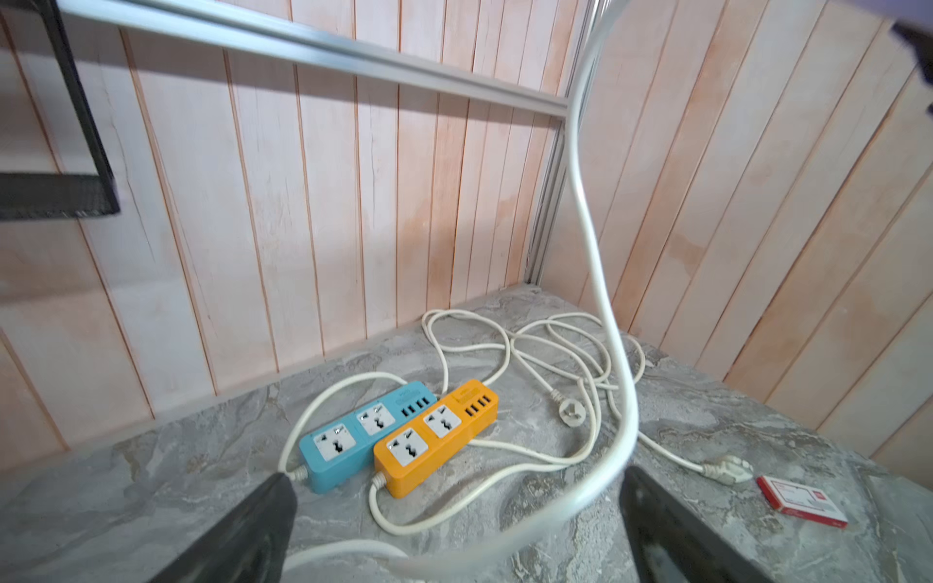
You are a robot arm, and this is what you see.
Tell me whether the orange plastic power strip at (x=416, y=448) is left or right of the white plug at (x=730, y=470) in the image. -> left
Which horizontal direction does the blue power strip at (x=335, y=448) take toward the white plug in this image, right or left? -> right
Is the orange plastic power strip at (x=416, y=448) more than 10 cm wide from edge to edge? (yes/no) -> no
